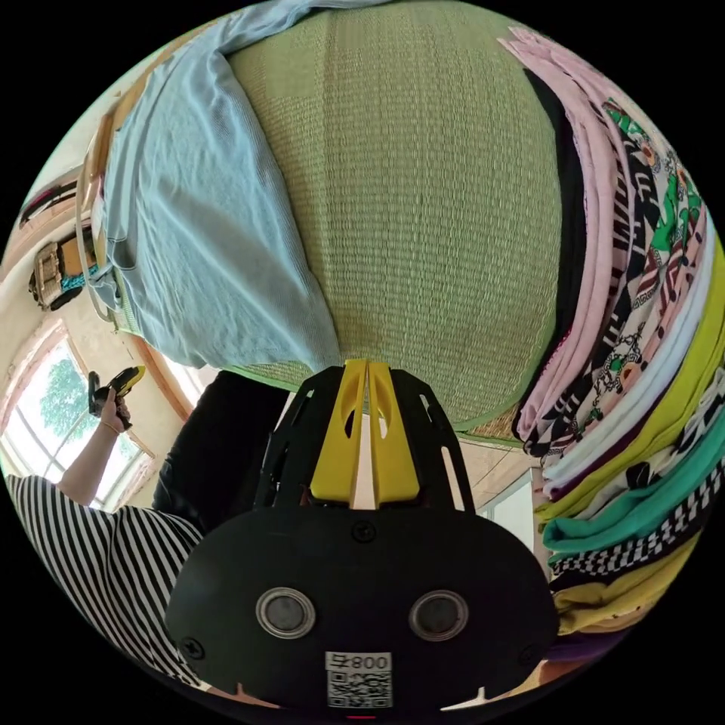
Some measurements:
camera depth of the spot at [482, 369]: 183 millimeters
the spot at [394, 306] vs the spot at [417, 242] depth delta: 36 millimeters
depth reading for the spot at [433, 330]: 179 millimeters
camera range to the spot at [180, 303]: 264 millimeters
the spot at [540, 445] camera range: 154 millimeters
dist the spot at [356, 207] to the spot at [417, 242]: 56 millimeters
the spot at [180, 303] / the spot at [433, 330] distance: 383 millimeters
